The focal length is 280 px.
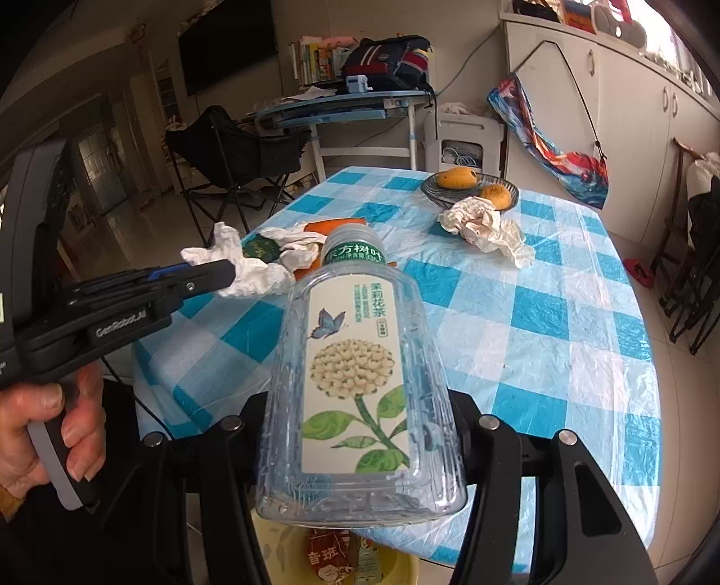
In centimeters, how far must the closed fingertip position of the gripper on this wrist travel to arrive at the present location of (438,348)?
8.3

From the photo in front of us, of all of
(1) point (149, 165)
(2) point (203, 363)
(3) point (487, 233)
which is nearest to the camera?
(2) point (203, 363)

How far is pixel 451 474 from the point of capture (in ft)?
0.206

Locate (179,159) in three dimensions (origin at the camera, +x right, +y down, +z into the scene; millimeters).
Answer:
(-1619, -1275, 1846)

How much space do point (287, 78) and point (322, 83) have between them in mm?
415

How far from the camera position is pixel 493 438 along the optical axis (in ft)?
0.217

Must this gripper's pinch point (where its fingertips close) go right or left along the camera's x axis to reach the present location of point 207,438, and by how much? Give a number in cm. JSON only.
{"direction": "left", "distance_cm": 4.6}

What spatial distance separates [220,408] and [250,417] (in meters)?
0.112

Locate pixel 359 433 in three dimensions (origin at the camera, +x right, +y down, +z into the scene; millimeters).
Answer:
(0, 36, 70)

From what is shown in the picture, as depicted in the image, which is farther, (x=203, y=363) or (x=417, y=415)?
(x=203, y=363)

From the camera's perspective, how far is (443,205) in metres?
0.352

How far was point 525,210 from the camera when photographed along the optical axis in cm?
33.0

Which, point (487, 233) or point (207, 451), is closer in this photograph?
point (207, 451)

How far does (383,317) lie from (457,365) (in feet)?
0.353

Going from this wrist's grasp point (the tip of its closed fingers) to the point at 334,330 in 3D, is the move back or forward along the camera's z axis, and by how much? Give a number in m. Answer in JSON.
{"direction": "back", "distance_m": 0.034}

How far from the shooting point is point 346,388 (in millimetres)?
81

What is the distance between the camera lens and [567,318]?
0.624 feet

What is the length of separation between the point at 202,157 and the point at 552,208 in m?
1.153

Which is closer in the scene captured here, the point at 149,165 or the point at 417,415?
the point at 417,415

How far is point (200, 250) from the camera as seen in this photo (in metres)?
0.163

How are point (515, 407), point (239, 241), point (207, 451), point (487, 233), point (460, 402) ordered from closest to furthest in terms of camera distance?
1. point (207, 451)
2. point (460, 402)
3. point (515, 407)
4. point (239, 241)
5. point (487, 233)

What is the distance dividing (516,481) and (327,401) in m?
0.058

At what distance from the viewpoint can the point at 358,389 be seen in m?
0.080

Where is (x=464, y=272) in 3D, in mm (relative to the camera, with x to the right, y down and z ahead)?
(100, -28, 251)

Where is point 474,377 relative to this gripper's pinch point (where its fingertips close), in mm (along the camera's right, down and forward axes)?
(76, 14, 40)

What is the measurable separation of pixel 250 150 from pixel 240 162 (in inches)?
2.33

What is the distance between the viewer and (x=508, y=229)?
0.270 m
